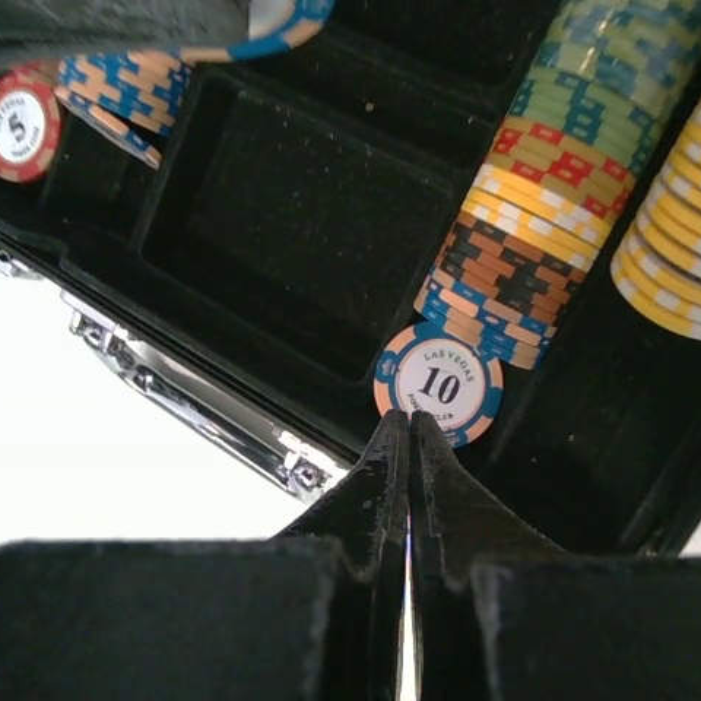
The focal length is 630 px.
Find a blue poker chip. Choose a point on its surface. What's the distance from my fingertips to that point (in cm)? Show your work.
Where the fingertips would meet: pixel (410, 422), depth ≈ 14.9 cm
Blue poker chip: pixel (435, 376), depth ≈ 19.2 cm
Ahead = object depth - fingertip depth = 19.2 - 14.9 = 4.3 cm
Right of the fingertips ≈ 0.7 cm
Down from the fingertips ≈ -0.9 cm
Distance = sqrt(ahead^2 + right^2 + down^2) = sqrt(4.3^2 + 0.7^2 + (-0.9)^2) = 4.4 cm
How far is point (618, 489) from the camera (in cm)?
18.7
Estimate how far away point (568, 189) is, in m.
0.155
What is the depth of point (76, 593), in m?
0.032
